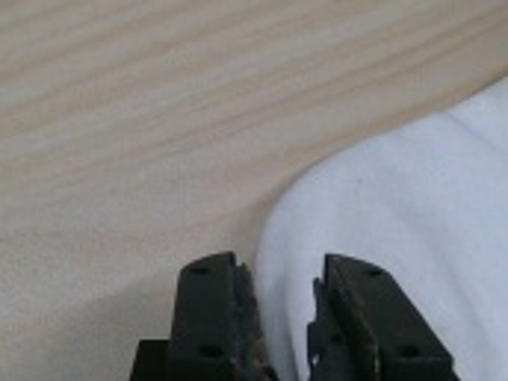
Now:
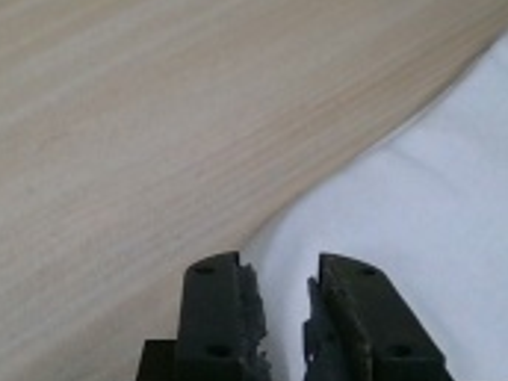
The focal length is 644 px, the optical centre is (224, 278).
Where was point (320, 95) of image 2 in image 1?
out of view
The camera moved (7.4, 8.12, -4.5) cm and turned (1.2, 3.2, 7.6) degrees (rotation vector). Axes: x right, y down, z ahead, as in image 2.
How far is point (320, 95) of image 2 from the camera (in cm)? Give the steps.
Same point in image 1: out of view, so can't triangulate
Depth ≈ 18.2 cm
